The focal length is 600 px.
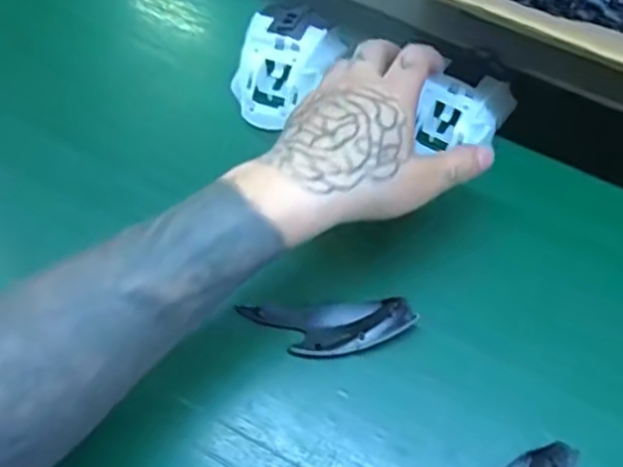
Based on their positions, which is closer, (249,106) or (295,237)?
(295,237)

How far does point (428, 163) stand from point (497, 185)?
0.097 metres

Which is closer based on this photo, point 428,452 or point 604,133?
point 428,452

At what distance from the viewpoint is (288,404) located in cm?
33.8

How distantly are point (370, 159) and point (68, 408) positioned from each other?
175 millimetres

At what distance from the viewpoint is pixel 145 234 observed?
278mm

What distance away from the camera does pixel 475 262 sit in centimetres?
37.6

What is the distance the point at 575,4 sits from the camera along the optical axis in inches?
13.79

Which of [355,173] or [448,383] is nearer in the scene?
[355,173]

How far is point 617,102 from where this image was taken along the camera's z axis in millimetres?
434

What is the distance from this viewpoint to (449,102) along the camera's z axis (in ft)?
1.337

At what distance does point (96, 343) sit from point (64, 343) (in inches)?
0.49

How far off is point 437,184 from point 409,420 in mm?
133

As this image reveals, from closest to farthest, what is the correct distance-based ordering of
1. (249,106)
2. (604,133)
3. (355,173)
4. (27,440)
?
1. (27,440)
2. (355,173)
3. (249,106)
4. (604,133)

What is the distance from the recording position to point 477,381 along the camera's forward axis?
343 millimetres

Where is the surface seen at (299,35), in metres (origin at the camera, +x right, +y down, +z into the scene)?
(-0.007, -0.139, 0.435)

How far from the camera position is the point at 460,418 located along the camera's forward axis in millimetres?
330

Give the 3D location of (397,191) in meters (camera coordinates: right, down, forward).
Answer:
(0.045, -0.022, 0.310)

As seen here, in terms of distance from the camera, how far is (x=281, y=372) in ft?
1.138

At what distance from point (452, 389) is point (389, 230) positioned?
10.8 cm

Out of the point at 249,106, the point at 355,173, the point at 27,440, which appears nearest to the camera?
the point at 27,440

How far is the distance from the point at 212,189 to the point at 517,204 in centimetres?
20.3

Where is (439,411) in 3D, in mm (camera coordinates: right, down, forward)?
(73, 102, 333)
